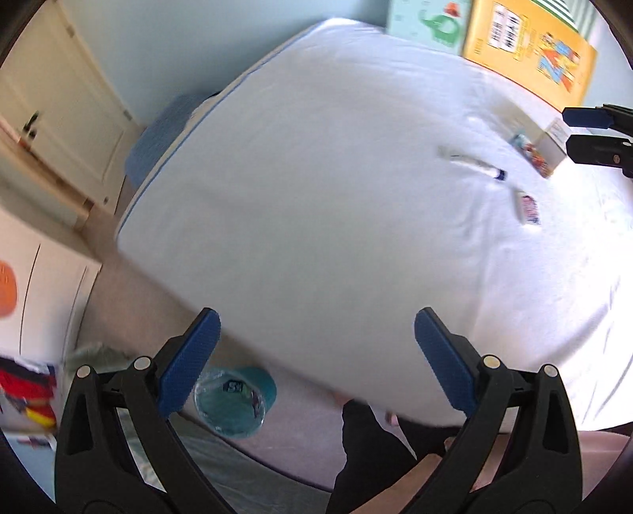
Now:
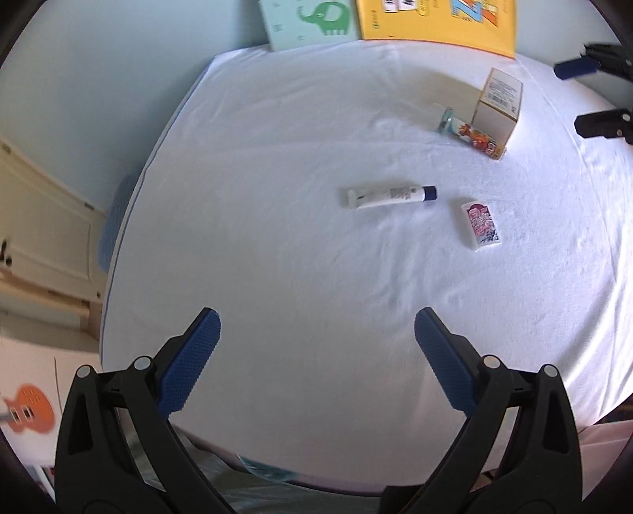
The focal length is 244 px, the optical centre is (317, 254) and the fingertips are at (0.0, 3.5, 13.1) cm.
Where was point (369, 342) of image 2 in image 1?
[445, 258]
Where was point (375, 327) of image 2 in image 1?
[450, 248]
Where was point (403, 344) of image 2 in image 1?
[469, 269]
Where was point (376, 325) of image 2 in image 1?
[451, 247]
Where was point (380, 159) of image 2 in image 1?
[469, 140]
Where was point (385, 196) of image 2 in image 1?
[472, 162]
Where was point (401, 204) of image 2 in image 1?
[481, 173]
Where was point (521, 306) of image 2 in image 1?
[547, 281]
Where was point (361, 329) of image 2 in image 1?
[440, 245]
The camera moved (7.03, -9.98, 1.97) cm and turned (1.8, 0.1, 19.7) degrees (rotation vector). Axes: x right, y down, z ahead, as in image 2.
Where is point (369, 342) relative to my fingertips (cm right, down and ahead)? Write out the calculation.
Match in image 1: (445, 258)
Lens distortion: too large to triangulate
Estimated depth ≈ 17.7 cm
Right of the camera ≈ 4.0 cm
Down from the camera ≈ 6.9 cm
From the fingertips = (right, down, depth) - fingertips = (4.0, 6.9, 17.7) - (0.0, 3.5, 13.1) = (4.0, 3.4, 4.6) cm
Is that point where the fingertips would close? no
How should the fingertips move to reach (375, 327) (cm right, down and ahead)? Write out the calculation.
Match in image 1: (450, 248)
Lens distortion: too large to triangulate
Estimated depth ≈ 18.0 cm
Right of the camera ≈ 4.5 cm
Down from the camera ≈ 5.7 cm
From the fingertips = (right, down, depth) - fingertips = (4.5, 5.7, 18.0) - (0.0, 3.5, 13.1) = (4.5, 2.2, 4.9) cm
Is that point where the fingertips would close? no
